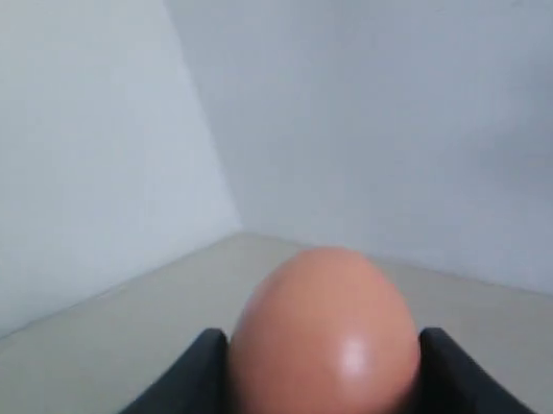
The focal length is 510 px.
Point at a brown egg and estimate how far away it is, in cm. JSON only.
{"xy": [323, 354], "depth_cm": 9.6}
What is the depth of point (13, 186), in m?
0.703
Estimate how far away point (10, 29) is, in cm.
68.4
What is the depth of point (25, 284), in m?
0.726
